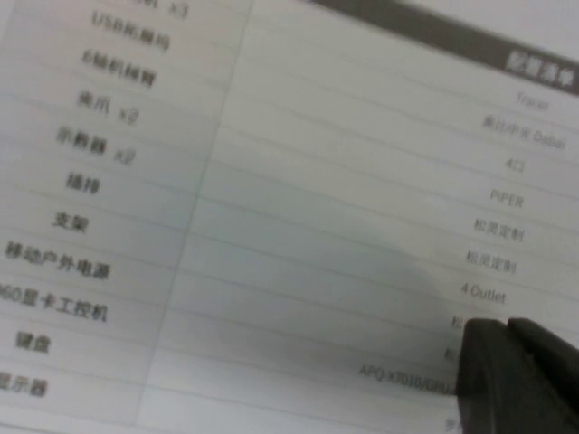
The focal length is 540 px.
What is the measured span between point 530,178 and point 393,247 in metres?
0.045

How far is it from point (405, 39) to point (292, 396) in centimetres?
10.1

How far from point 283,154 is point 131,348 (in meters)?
0.061

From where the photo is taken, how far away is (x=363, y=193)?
14.4cm

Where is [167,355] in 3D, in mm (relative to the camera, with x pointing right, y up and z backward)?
(-28, -31, -129)

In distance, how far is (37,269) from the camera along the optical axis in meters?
0.114

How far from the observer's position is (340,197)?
143 millimetres

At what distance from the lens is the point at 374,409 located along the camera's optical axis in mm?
138

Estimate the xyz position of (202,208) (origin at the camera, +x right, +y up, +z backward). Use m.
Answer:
(-0.021, 0.004, -0.139)

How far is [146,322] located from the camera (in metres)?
0.129

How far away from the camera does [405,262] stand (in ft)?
0.487

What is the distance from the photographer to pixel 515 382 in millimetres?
85

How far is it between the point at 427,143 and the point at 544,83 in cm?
4.1

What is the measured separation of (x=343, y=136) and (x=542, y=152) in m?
0.059

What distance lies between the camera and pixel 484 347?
0.097 m

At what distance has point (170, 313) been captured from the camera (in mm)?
131

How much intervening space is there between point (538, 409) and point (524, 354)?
1.7 cm

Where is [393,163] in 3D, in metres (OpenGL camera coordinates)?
(0.029, 0.016, -0.147)

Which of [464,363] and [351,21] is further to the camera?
[351,21]
